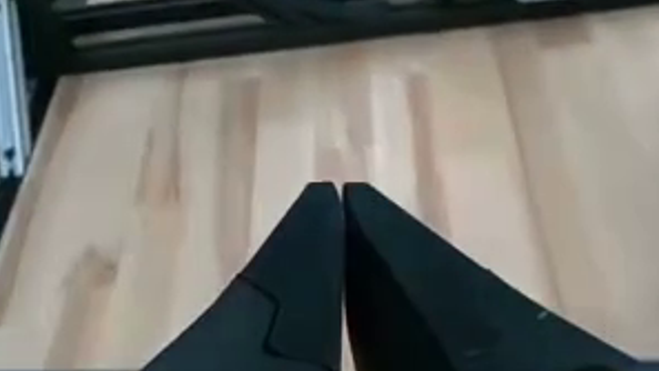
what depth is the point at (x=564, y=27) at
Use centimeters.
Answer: 57.4 centimeters
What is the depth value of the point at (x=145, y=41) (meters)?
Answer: 0.618 meters
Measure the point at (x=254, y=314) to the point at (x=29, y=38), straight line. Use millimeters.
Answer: 592 millimeters
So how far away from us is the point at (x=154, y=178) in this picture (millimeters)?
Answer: 536 millimeters
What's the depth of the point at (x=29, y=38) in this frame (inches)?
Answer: 23.2 inches
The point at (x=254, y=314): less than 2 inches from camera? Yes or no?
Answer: no
